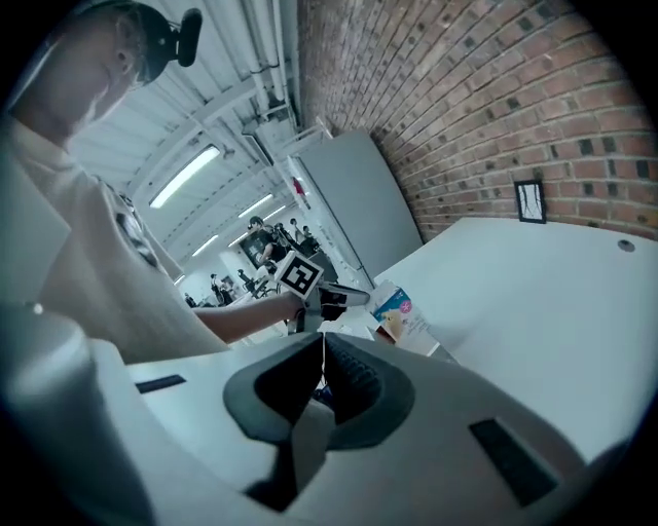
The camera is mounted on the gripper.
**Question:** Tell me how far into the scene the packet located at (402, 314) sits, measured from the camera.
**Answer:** 298 millimeters

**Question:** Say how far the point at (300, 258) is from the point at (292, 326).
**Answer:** 145 millimeters

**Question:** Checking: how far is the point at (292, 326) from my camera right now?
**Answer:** 303 millimeters

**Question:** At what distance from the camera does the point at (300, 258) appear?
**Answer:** 276 millimeters

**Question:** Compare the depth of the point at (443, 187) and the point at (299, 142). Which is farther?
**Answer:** The point at (299, 142)

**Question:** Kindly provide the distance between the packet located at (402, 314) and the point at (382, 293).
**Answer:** 62 millimeters

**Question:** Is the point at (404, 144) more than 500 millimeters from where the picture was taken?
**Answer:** Yes

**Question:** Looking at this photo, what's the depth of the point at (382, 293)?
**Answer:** 320 millimeters

